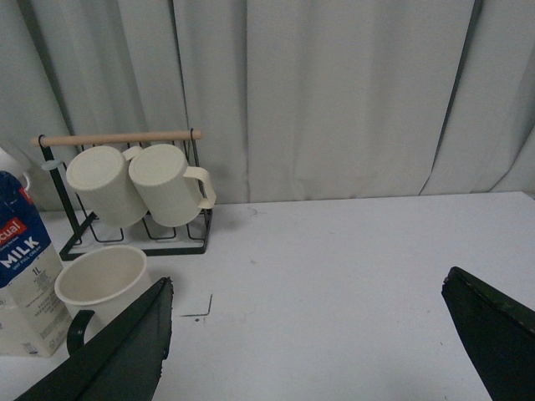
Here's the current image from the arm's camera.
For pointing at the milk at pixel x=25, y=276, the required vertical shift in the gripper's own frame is down.
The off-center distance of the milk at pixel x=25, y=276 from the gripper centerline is 25.5 cm left.
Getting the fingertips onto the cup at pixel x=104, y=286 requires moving 21.4 cm left, 22.9 cm down and 23.2 cm forward.
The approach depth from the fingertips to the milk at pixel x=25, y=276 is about 17.7 cm.
